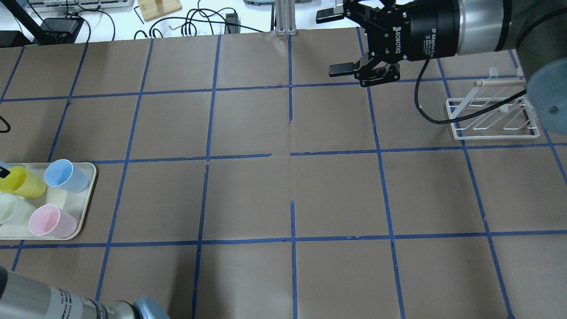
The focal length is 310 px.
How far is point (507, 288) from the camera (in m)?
0.72
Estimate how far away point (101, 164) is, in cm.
90.6
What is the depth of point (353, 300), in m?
0.72
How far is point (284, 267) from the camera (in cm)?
75.8
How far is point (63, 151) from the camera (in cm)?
93.5
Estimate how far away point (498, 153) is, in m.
0.85
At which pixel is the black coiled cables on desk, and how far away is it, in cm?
(227, 16), 121.4 cm
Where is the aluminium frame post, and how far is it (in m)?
(285, 13), 0.988 m
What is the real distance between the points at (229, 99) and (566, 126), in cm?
82.7
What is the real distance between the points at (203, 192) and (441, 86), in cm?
77.7
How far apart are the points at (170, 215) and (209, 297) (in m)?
0.24
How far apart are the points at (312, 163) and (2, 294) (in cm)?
66.6
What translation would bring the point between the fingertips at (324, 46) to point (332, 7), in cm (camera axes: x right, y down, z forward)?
0.3, -3.2, -5.0
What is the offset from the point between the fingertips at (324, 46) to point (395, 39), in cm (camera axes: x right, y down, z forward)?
9.0, 0.6, -4.2
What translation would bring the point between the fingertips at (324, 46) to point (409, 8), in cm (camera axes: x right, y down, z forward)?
9.5, -2.1, -7.2
